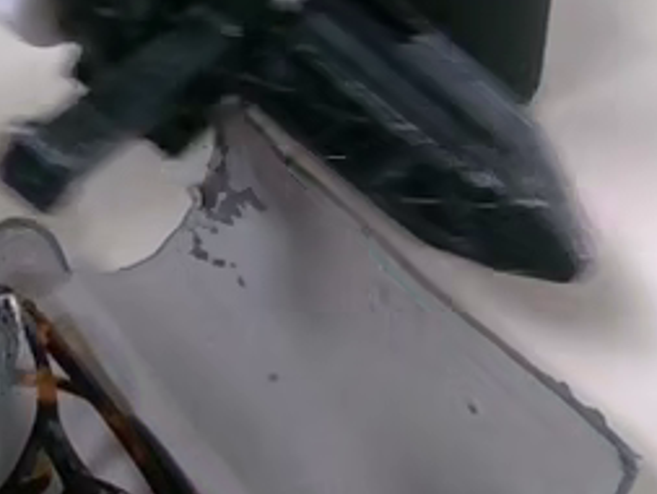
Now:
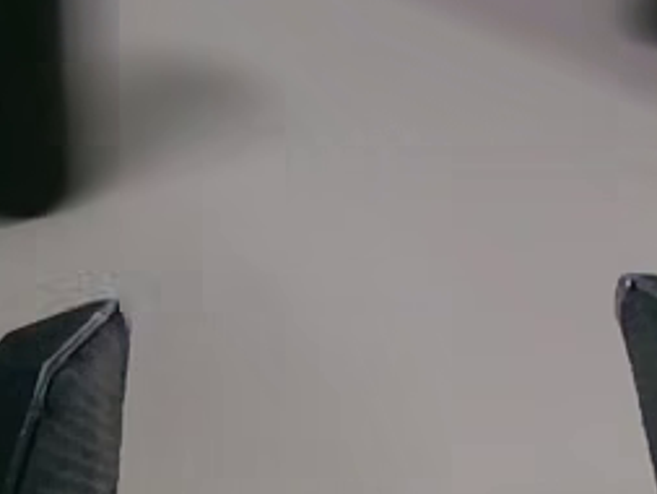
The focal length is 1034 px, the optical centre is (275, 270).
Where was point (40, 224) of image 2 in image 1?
hidden
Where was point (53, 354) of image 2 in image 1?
on the gripper
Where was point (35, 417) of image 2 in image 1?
on the gripper
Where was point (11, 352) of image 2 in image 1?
on the gripper
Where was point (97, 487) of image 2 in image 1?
on the gripper
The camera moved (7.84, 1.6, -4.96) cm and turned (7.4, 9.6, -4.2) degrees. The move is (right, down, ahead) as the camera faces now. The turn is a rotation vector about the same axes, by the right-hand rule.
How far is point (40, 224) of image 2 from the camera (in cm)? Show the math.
Match in image 1: hidden, so can't triangulate
Estimated depth ≈ 36.6 cm
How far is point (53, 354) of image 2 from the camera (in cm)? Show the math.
Match in image 1: it moves with the camera, so can't triangulate
Estimated depth ≈ 8.0 cm
